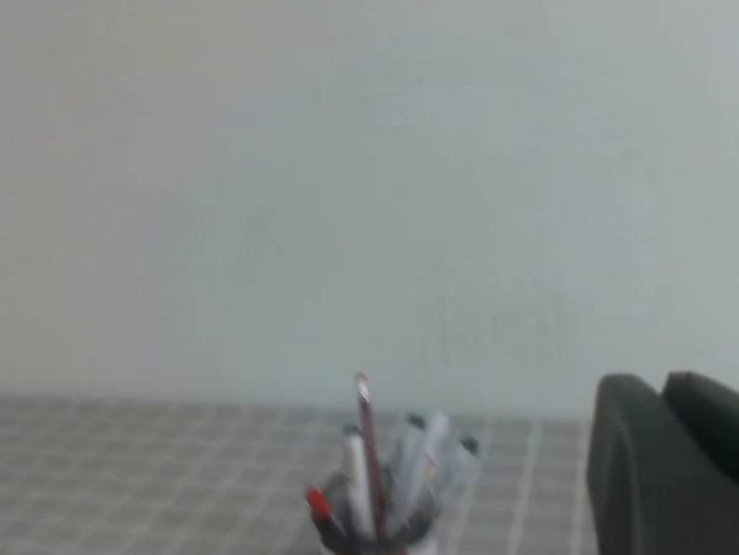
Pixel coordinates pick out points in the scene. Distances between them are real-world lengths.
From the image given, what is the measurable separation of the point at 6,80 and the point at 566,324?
654mm

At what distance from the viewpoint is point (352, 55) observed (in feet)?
2.37

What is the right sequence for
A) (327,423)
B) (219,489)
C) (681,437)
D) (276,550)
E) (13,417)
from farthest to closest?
(13,417) → (327,423) → (219,489) → (276,550) → (681,437)

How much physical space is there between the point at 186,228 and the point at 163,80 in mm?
158

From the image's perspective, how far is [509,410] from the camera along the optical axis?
2.662 feet

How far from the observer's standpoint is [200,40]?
756 mm

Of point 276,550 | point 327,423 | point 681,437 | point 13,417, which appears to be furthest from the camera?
point 13,417

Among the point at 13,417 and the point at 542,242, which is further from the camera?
the point at 13,417

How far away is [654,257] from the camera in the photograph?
0.71 meters

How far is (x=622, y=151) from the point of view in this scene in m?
0.69

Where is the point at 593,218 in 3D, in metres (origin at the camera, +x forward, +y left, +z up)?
(0.716, -0.212, 0.055)

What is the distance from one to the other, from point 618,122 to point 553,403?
0.967 feet

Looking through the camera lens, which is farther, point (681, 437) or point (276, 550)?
point (276, 550)

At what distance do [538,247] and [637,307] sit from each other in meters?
0.11

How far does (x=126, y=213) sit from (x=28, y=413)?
31.1 centimetres

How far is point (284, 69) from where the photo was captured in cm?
74.3

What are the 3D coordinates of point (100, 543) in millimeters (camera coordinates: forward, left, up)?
(673, 241, -238)

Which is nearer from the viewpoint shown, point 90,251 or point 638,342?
point 638,342

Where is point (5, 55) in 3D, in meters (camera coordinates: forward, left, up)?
(0.822, 0.392, 0.240)

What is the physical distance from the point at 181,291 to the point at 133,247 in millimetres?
73

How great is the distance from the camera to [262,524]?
0.67 metres

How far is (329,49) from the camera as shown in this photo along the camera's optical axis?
72.6 cm

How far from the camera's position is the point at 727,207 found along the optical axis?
682 mm
